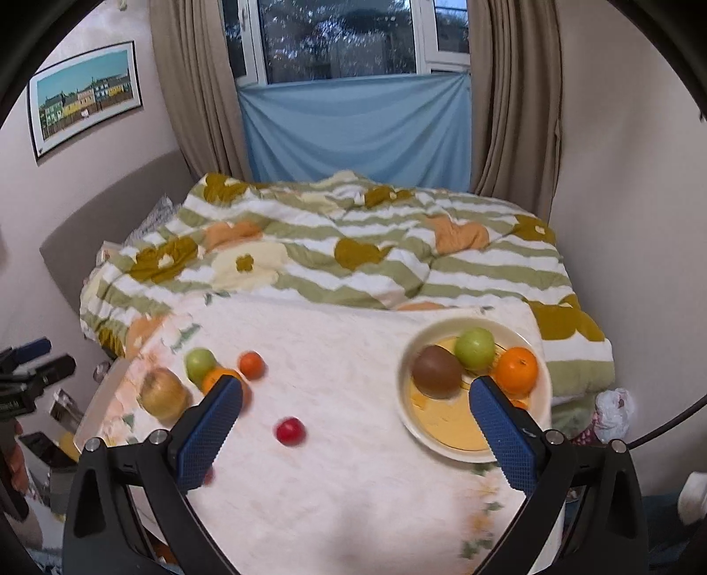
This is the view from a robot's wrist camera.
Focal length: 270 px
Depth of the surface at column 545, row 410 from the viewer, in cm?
About 23.4 cm
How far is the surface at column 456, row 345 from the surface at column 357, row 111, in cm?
About 139.8 cm
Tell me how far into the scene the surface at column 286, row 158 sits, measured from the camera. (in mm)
About 1455 mm
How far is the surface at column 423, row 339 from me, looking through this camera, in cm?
About 34.3 cm
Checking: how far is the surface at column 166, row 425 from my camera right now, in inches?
About 11.5 in
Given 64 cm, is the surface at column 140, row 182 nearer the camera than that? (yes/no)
No
